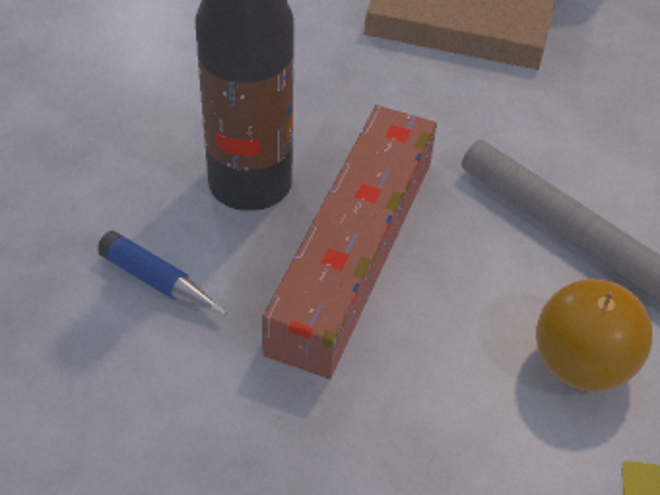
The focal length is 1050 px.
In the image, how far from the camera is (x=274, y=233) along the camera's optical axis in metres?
0.713

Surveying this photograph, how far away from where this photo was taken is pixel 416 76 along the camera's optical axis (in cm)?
82.2

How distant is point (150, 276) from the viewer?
0.666m

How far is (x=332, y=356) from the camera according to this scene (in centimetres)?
62.0

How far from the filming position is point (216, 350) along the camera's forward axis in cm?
64.9

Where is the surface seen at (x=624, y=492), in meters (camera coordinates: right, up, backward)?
(0.168, -0.140, -0.595)

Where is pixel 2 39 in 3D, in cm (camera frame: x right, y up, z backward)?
(-26.0, 16.5, -83.5)

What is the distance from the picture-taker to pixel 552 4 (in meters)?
0.849

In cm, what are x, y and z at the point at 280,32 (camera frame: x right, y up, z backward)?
(-2.9, 12.7, -62.5)

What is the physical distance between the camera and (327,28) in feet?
2.812

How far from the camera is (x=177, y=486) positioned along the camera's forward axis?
1.929 ft

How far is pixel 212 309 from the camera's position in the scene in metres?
0.657
